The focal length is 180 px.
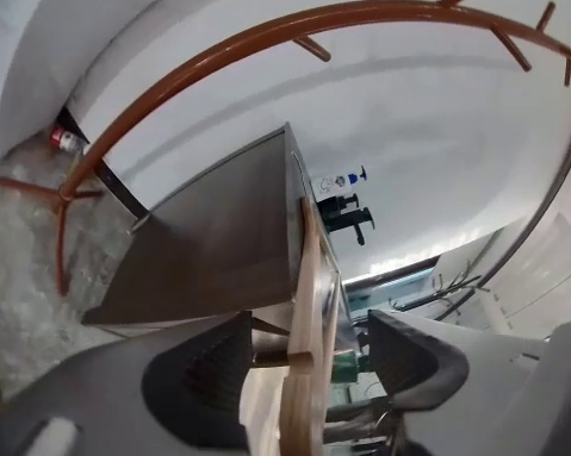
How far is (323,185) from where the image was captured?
1.702 feet

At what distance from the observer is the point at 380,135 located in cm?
47.7

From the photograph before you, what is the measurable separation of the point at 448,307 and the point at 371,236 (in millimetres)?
3491

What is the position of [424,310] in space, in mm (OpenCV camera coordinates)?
(2404, 1477, 2435)

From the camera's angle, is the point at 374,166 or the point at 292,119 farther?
the point at 374,166

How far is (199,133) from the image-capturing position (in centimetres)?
48.4

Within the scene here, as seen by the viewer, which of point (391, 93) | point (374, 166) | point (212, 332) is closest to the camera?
point (212, 332)

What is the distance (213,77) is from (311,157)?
1.175 feet

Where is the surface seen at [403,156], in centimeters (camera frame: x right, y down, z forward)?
(40.5, -25.4, 52.2)

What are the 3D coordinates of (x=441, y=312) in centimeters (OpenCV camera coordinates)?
(325.1, 184.1, 276.5)

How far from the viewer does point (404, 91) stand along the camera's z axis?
0.374 meters

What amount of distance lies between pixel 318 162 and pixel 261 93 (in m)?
0.266

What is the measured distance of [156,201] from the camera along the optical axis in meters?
0.649

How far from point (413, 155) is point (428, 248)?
737 mm

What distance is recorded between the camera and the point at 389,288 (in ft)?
6.124

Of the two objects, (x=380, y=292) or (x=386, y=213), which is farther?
(x=380, y=292)

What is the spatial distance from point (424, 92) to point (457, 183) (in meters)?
0.475

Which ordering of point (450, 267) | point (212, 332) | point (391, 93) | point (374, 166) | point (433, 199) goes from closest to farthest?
point (212, 332)
point (391, 93)
point (374, 166)
point (433, 199)
point (450, 267)

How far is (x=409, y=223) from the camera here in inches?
30.05

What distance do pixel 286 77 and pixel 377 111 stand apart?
0.272 m

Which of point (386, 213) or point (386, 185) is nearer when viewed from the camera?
point (386, 185)

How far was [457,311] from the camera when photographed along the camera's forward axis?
2.296 metres

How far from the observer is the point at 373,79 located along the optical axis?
0.366 meters
